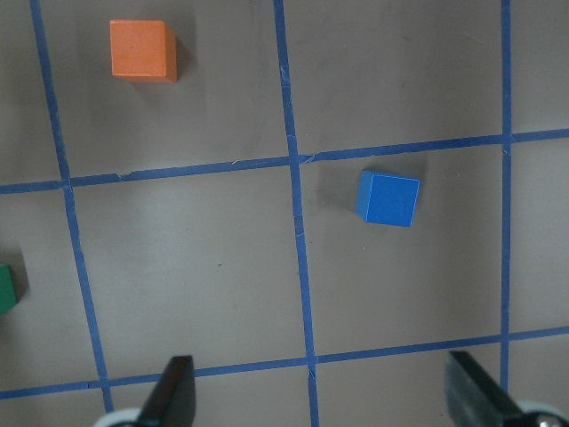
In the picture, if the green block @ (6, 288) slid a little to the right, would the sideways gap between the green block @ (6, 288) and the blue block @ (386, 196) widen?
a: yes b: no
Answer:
b
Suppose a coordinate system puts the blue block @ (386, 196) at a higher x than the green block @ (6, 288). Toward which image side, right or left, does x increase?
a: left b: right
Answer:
b
